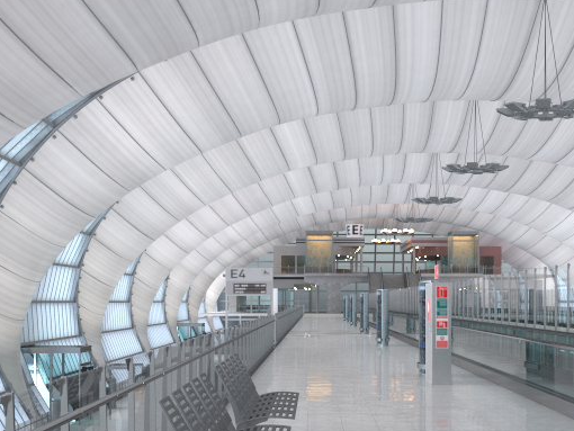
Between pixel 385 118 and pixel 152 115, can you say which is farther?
pixel 385 118

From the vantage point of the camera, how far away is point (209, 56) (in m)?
43.7

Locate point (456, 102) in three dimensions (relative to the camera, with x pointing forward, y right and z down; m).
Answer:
(61.92, 10.52, -6.97)

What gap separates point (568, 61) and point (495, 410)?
117ft

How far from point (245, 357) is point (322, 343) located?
15.0m

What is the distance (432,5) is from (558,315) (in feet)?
84.0

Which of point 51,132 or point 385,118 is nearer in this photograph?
point 51,132

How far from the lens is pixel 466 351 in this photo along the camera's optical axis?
21.6 m

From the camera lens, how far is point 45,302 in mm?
58561

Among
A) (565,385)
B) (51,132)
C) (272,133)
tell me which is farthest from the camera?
(272,133)

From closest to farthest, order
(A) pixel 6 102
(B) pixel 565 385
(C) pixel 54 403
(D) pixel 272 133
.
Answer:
1. (C) pixel 54 403
2. (B) pixel 565 385
3. (A) pixel 6 102
4. (D) pixel 272 133

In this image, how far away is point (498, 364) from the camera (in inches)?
702

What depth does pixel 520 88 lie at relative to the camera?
161 feet

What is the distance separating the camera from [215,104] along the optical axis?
46.3m

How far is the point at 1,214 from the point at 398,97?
64.3 feet

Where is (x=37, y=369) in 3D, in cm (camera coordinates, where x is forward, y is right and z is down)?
(5270, -1289, 805)

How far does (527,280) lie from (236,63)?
24.5 metres

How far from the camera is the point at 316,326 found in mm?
57520

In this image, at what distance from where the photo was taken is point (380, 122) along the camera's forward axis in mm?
63510

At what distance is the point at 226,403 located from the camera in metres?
14.3

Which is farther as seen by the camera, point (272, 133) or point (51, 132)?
point (272, 133)

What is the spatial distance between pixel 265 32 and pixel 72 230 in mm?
14263

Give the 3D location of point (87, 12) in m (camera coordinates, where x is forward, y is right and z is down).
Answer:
(28.52, -5.43, -5.52)
